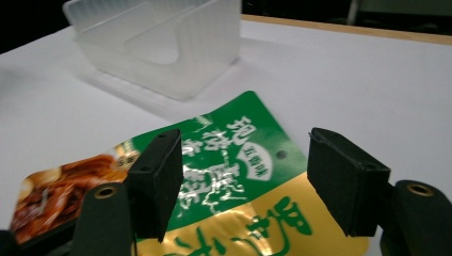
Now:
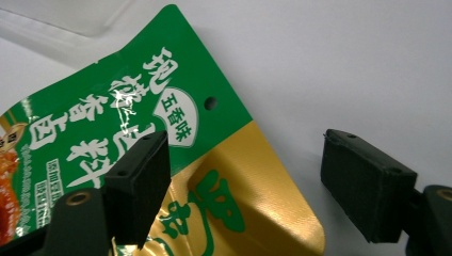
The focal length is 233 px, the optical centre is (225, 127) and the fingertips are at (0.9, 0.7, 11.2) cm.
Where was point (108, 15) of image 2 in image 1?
[194, 89]
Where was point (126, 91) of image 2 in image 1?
[214, 140]
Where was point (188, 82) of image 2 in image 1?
[263, 140]
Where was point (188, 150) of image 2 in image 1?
[266, 182]
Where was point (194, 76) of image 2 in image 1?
[268, 136]
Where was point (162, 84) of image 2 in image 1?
[243, 139]
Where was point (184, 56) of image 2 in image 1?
[260, 123]
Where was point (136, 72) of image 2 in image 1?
[222, 129]
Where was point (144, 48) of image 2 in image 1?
[228, 114]
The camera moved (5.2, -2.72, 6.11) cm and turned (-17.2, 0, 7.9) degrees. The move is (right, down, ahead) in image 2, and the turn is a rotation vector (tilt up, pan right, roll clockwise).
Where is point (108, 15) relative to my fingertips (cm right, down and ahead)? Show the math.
Same point in image 1: (194, 89)
Lens distortion: small
Corrected for the turn = (194, 89) rotated by (17.2, 0, -7.9) degrees = (180, 17)
Parallax in x = 180 - 108 = 72 px
Pixels from centre = 180 - 225 = -45 px
Depth = (focal length * move right - pixels from centre * move ahead) / parallax = (233 * 5.2 - (-45) * 6.11) / 72 = (1211.6 - (-274.95)) / 72 = 1486.55 / 72 = 20.6 cm
Right of the camera ≈ -10.5 cm
Down from the camera ≈ -10.1 cm
From the fingertips = (right, down, depth) - fingertips = (-10.5, -10.1, 20.6) - (0.9, 0.7, 11.2) = (-11.4, -10.8, 9.4) cm
Would the fingertips close on that exact spot? no
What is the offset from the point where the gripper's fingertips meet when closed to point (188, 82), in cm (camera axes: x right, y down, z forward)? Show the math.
Same point in image 1: (263, 140)
Lens distortion: small
Corrected for the turn = (263, 140) rotated by (17.2, 0, -7.9) degrees = (261, 63)
Parallax in x = 261 - 188 = 73 px
Pixels from centre = 261 - 225 = 36 px
Depth = (focal length * move right - pixels from centre * move ahead) / parallax = (233 * 5.2 - 36 * 6.11) / 73 = (1211.6 - 219.96) / 73 = 991.64 / 73 = 13.6 cm
Right of the camera = (x - centre x) * depth / focal length = (188 - 225) * 13.6 / 233 = -2.2 cm
Down from the camera = (y - centre y) * depth / focal length = (82 - 127) * 13.6 / 233 = -2.6 cm
From the fingertips = (right, down, depth) - fingertips = (-2.2, -2.6, 13.6) - (0.9, 0.7, 11.2) = (-3.1, -3.3, 2.4) cm
Would the fingertips close on that exact spot? no
